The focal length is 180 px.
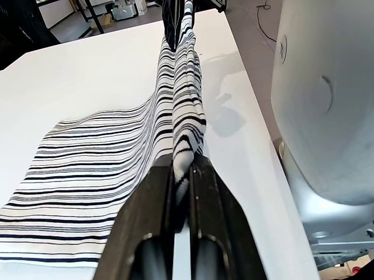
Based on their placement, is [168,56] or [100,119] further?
[100,119]

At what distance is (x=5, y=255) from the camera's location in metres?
0.172

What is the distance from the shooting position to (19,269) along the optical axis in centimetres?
16.3

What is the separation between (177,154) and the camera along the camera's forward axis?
0.241ft

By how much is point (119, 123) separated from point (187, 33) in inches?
7.15

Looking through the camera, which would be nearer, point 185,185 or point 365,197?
point 185,185

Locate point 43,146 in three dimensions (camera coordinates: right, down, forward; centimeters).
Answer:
(-22.9, -0.6, 28.1)

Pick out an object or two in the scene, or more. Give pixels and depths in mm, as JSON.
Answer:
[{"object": "striped cloth", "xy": [181, 134], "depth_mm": 79}]

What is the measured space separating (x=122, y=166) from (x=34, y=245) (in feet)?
0.376

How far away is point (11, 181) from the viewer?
24.2 cm

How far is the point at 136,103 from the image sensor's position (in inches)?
12.83

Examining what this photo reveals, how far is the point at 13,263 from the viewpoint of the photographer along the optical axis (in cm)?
16.6

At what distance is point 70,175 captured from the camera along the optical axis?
9.15 inches

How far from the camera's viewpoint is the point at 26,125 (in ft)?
1.106

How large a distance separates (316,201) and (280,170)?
4.3cm

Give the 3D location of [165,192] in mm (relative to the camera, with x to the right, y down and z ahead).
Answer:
(-8, 15, 62)

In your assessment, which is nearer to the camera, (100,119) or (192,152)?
(192,152)

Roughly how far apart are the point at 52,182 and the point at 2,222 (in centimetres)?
6.5
